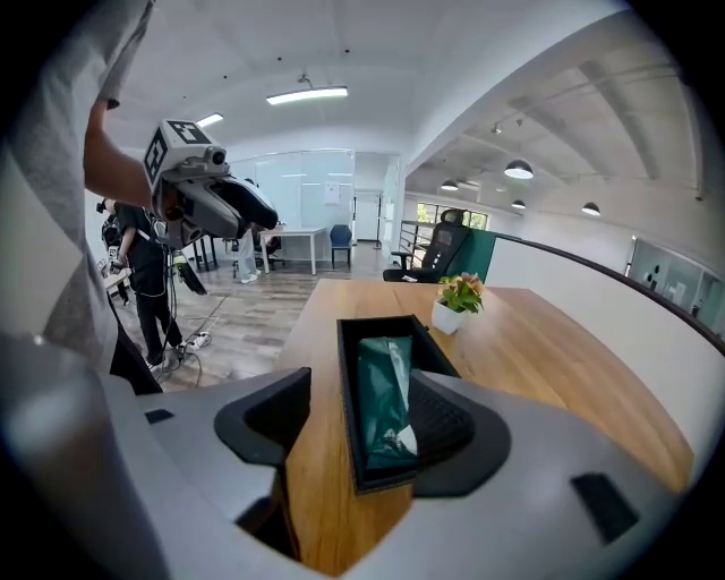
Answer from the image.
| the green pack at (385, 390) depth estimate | 16 centimeters |
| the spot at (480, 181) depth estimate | 426 centimeters |
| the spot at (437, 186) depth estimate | 465 centimeters |
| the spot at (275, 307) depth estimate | 192 centimeters |
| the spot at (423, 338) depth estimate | 24 centimeters |
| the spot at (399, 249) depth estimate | 400 centimeters |
